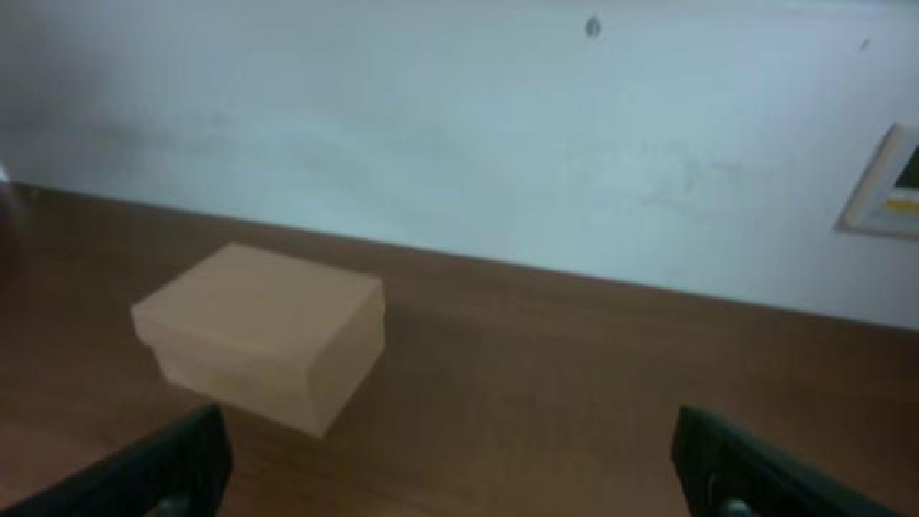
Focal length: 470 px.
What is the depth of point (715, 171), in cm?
58.0
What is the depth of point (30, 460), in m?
0.411
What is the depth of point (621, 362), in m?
0.547
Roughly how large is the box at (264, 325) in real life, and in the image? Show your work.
Actual span ≈ 22.2 cm
Edges: (163, 288), (371, 366)
Apparent span = √((371 − 163)² + (366 − 288)²) = 222 px
